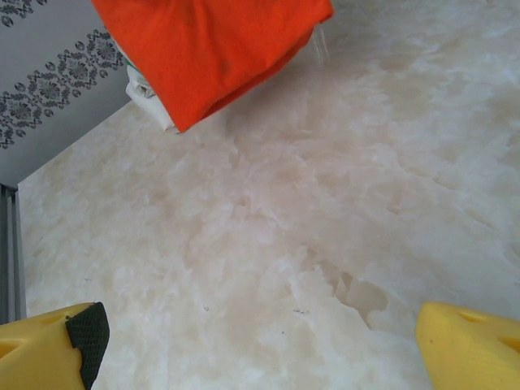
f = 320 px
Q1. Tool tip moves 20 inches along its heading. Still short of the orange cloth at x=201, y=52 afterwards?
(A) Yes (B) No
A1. B

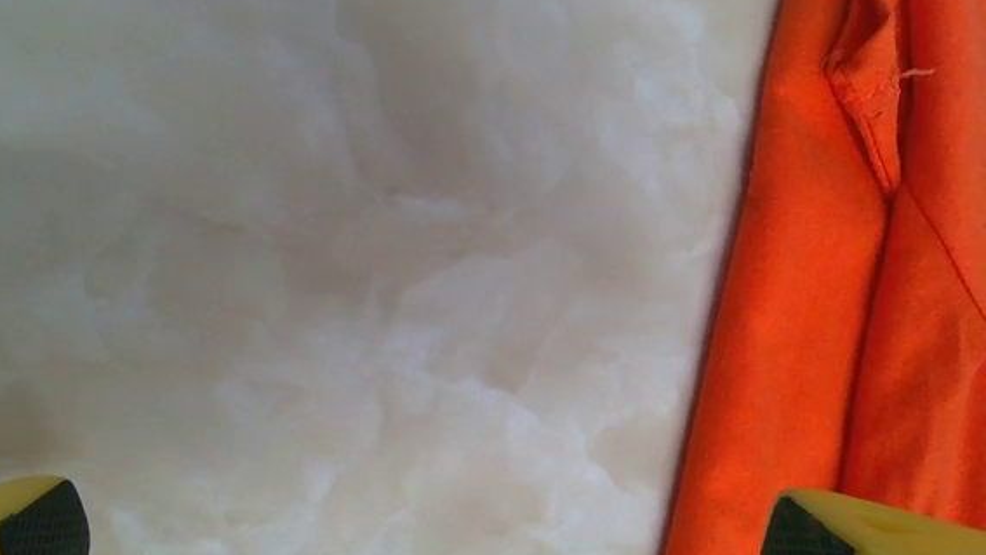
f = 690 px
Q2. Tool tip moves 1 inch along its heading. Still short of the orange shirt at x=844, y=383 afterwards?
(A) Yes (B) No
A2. A

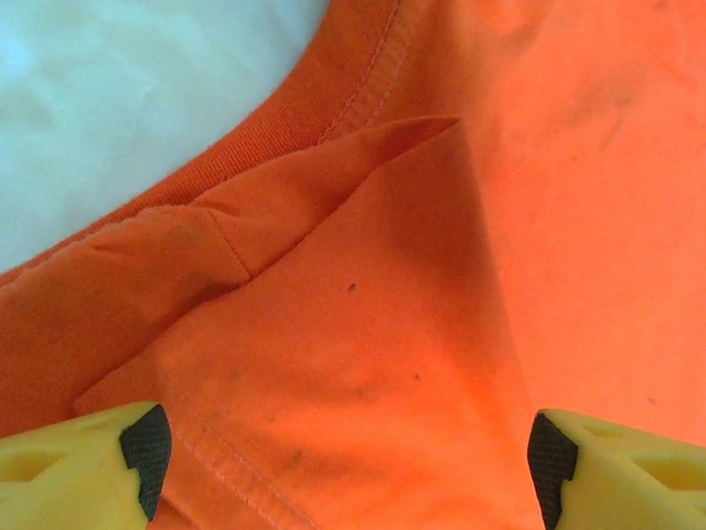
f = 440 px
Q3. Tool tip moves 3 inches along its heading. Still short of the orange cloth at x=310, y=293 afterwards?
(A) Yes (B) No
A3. B

